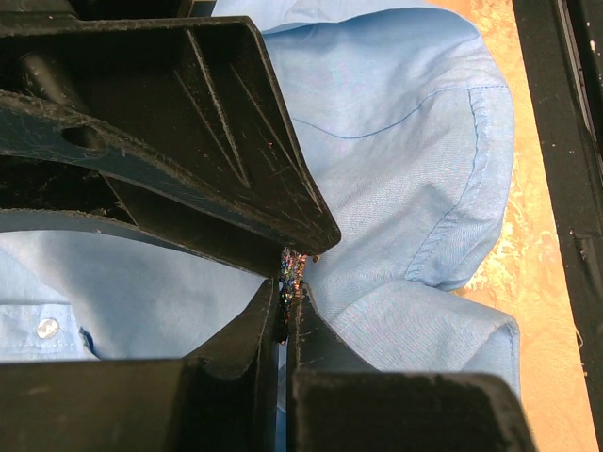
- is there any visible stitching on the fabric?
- yes, along the seams
- In the approach direction, what's the distance between the fingertips and the light-blue garment located at x=415, y=141? [cm]
- 10.0 cm.
- How far across, left or right, is the light-blue garment located at x=415, y=141 from the jaws? [cm]
- 7.2 cm to the right.
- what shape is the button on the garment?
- round
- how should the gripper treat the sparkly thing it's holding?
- grip it gently so it doesn't get crushed
